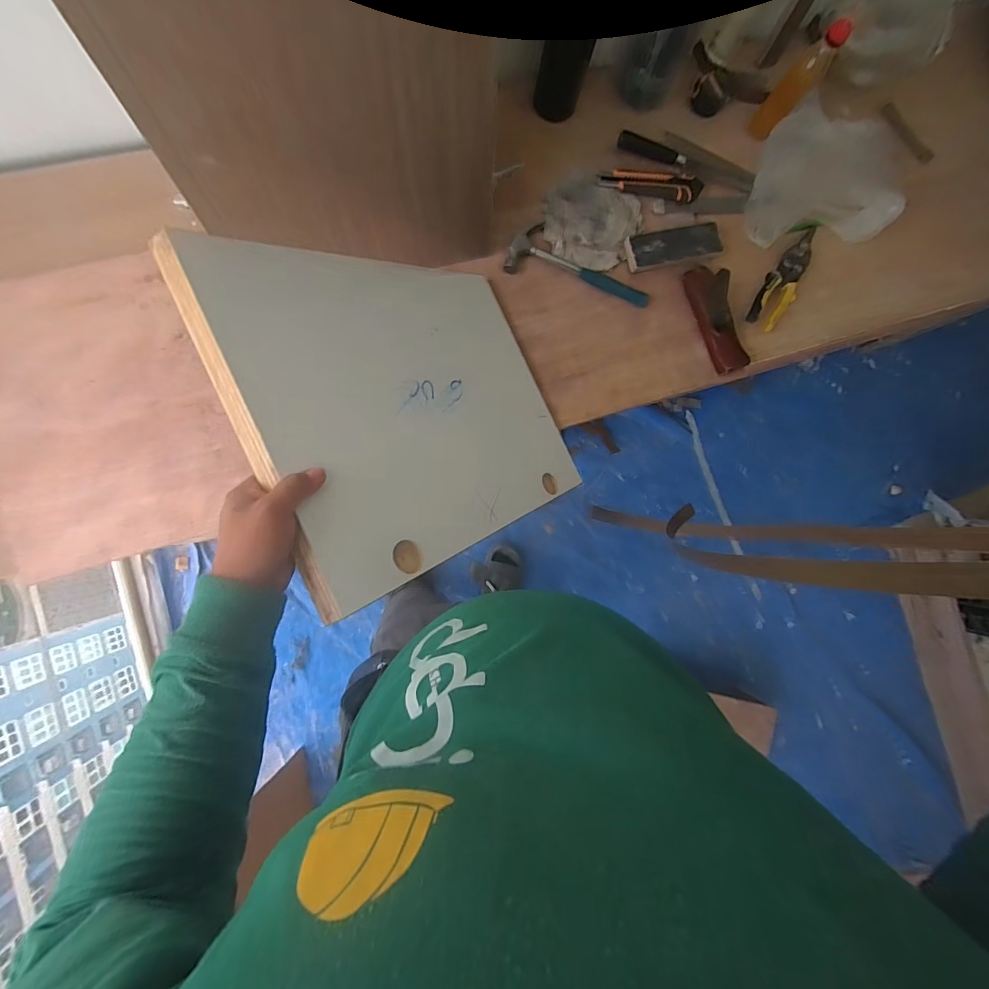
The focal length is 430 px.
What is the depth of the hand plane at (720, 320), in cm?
74.9
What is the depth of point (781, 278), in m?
0.767
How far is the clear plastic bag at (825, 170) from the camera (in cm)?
76.5
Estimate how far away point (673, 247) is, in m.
0.746
